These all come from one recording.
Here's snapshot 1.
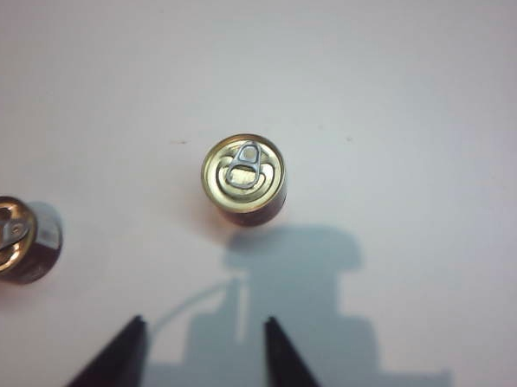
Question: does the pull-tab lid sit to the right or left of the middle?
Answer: left

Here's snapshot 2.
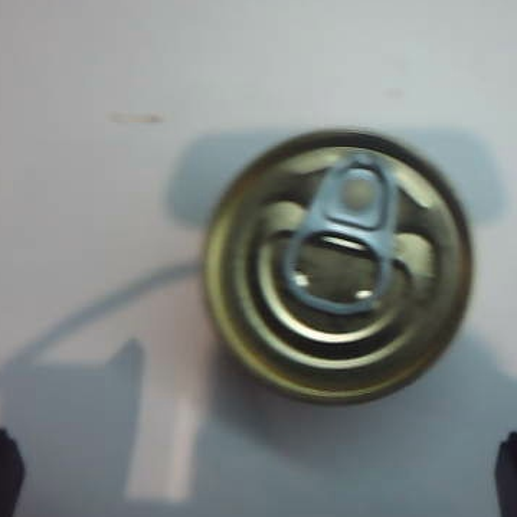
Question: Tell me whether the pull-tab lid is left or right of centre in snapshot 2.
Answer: right

